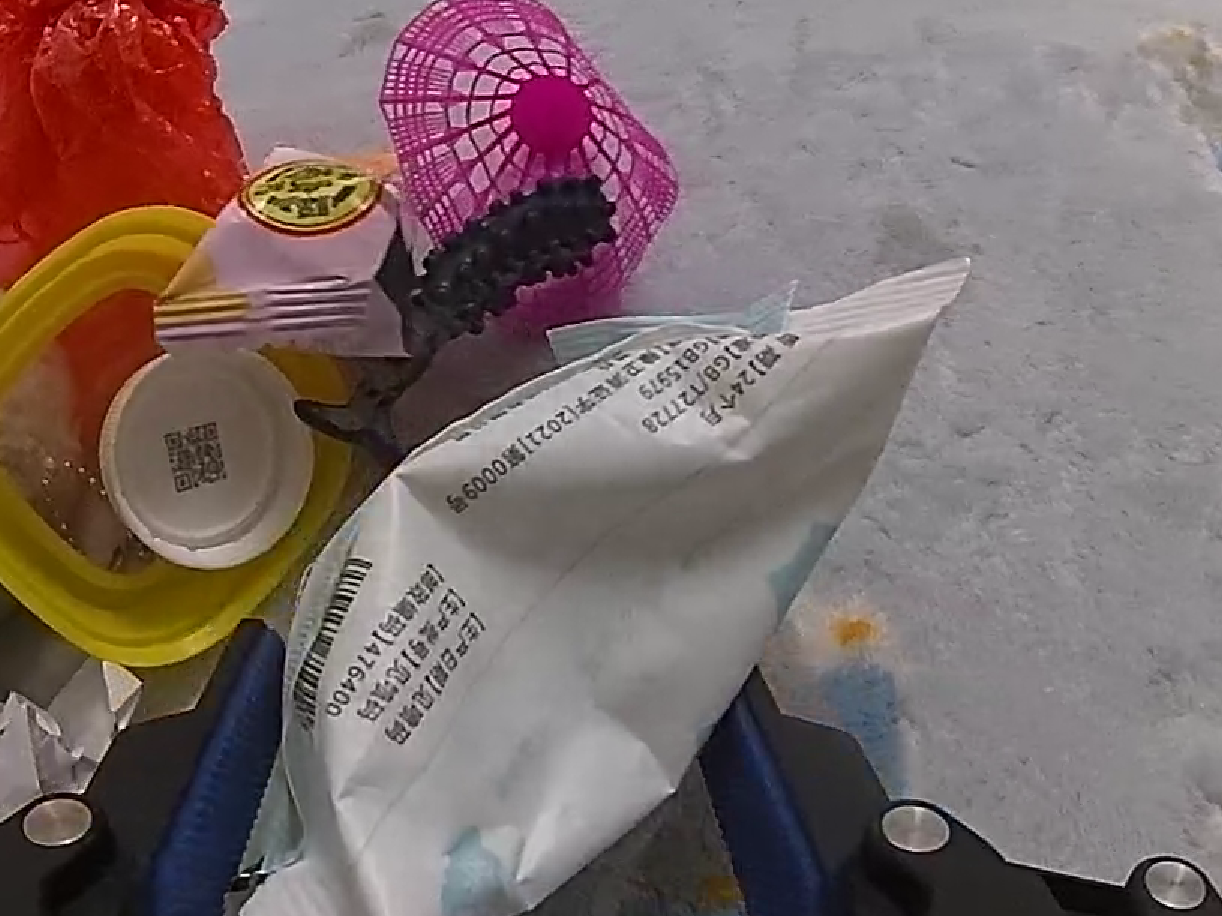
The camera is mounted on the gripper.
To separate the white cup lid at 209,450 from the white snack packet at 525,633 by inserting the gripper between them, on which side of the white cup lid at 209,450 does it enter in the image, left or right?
Right.

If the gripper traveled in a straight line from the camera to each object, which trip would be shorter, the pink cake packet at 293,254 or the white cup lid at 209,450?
The pink cake packet.

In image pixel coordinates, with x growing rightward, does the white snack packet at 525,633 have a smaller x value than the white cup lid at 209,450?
No.

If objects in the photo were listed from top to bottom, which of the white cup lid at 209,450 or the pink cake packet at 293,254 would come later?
The white cup lid.

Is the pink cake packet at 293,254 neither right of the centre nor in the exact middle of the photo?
Yes.

